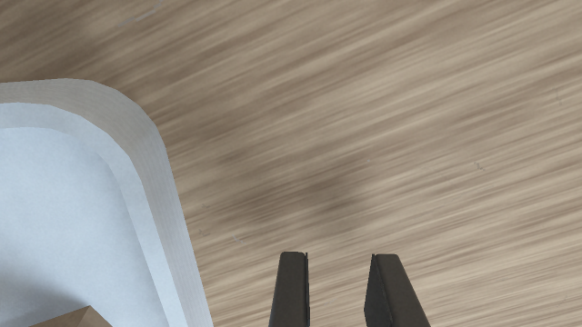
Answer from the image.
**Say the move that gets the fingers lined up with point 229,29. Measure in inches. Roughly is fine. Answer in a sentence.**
Shift 1 in left and 3 in up.

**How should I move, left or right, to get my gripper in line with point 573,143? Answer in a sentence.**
Pretty sure it's right.

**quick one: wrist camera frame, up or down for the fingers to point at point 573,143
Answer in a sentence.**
Shift up, then it points at point 573,143.

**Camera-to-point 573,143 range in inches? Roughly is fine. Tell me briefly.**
4 in.

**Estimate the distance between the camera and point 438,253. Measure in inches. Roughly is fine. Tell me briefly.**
Maybe 5 in.

